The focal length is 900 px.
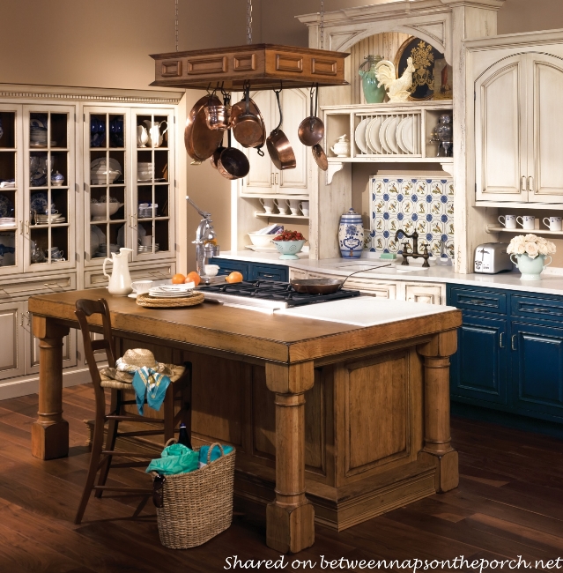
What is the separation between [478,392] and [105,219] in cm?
314

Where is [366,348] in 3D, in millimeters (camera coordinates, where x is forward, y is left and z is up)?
(4043, -381, -280)

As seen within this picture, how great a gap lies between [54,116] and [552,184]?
11.7 ft

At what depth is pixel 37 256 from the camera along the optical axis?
6.58 m

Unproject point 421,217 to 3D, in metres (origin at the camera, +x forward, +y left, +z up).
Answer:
(6.69, -1.04, 0.52)

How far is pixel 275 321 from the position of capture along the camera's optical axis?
418 centimetres

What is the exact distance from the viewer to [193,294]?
468 cm

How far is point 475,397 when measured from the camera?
5727mm

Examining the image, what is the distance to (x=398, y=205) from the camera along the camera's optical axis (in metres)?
6.83

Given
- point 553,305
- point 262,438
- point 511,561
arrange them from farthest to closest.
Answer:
point 553,305 > point 262,438 > point 511,561

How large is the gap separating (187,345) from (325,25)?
346cm

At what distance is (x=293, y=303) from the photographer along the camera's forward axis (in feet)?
14.8

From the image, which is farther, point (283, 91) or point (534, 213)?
point (283, 91)

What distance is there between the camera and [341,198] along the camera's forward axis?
7.02 meters

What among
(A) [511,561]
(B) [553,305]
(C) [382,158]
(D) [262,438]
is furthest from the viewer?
(C) [382,158]

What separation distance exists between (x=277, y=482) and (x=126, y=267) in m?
1.76

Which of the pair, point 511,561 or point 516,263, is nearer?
point 511,561

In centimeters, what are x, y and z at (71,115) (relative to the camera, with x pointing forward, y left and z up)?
(664, 155, 127)

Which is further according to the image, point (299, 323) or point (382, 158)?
point (382, 158)

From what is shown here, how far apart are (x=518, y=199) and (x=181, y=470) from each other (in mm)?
2980

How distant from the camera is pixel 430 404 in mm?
4449

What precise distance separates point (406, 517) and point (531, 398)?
1654 millimetres

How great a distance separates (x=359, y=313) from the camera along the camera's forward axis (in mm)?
4293
